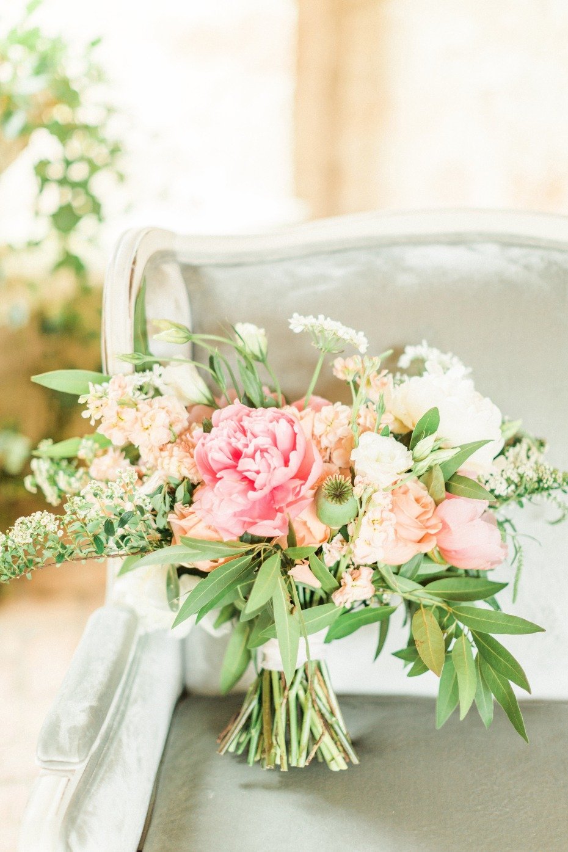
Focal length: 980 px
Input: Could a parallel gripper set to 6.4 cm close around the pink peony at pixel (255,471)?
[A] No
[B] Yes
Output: [A]
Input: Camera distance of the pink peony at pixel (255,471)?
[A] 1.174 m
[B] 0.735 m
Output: [B]
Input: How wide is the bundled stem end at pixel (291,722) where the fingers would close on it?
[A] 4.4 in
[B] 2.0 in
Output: [A]
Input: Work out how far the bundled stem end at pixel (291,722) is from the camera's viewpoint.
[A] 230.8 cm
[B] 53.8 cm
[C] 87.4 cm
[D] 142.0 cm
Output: [C]
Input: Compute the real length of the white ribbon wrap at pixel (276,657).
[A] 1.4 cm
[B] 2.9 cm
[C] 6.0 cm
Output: [C]
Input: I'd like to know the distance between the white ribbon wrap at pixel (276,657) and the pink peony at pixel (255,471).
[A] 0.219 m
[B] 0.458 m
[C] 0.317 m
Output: [A]
